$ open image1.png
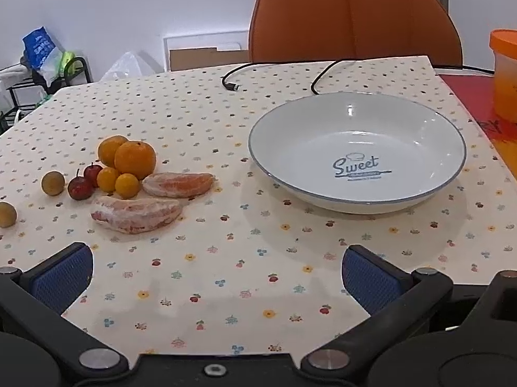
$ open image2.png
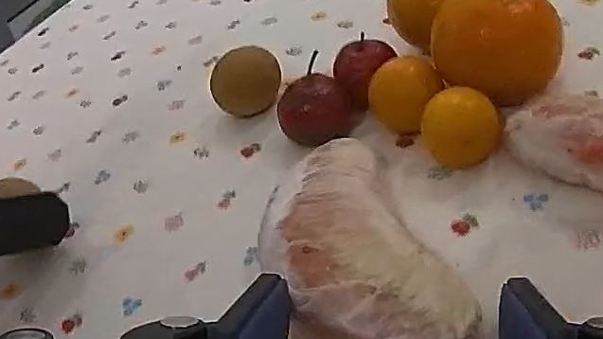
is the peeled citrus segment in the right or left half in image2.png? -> right
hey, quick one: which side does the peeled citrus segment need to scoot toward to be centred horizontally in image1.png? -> right
